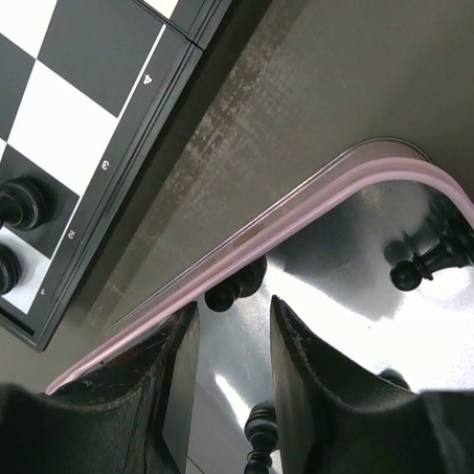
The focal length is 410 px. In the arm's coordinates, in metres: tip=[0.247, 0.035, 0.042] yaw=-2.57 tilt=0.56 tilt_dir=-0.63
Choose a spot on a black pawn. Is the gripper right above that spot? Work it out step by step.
Black pawn: at (234, 285)
Going straight down, the gripper lands at: (237, 303)
Error right in the image ~ 0.000 m
Error up in the image ~ 0.009 m
Image right, in the arm's axes = (cos(yaw), sin(yaw)) = (cos(-2.57), sin(-2.57)) = (-0.841, -0.541)
Image up, in the arm's axes = (-sin(yaw), cos(yaw)) = (0.541, -0.841)
Move = error right * image right + error up * image up = 0.000 * (-0.841, -0.541) + 0.009 * (0.541, -0.841) = (0.005, -0.008) m
Goal = tip + move = (0.247, 0.035) + (0.005, -0.008) = (0.252, 0.027) m
Length of the move = sqrt(0.005**2 + (-0.008)**2) = 0.009 m
Lined up (within 0.02 m)? 0.009 < 0.02, so yes
